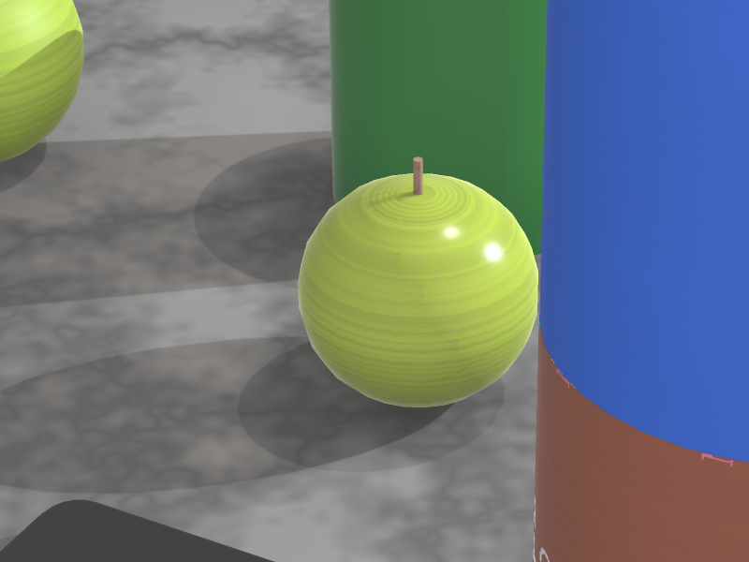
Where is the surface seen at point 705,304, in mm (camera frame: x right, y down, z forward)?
(52, 4, 415)

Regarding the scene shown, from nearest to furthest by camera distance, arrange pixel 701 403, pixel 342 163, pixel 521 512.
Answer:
1. pixel 701 403
2. pixel 521 512
3. pixel 342 163

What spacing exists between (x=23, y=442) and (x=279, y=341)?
0.083 m

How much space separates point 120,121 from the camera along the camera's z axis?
0.863 metres

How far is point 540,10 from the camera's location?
2.446 ft

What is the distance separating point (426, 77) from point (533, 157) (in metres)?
0.041

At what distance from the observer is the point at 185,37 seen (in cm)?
91.5

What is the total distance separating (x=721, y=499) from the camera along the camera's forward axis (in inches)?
17.00

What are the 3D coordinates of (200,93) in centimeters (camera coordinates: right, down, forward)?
(-5.8, -6.2, 87.9)

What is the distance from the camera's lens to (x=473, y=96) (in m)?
0.755

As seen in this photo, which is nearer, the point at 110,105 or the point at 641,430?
the point at 641,430

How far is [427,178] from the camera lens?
2.321 feet

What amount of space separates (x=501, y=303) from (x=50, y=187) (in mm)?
194

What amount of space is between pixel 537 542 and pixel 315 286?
22.5 centimetres

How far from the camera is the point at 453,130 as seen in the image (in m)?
0.762

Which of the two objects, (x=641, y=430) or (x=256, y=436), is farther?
(x=256, y=436)

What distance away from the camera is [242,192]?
32.35 inches

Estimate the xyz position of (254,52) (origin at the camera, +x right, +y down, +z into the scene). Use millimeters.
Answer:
(-41, -78, 904)

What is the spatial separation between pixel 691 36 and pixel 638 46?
0.42 inches

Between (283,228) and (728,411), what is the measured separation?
1.282 feet

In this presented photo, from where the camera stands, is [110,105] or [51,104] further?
[110,105]

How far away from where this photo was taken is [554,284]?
17.52 inches

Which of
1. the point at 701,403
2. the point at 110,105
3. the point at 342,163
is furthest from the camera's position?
the point at 110,105
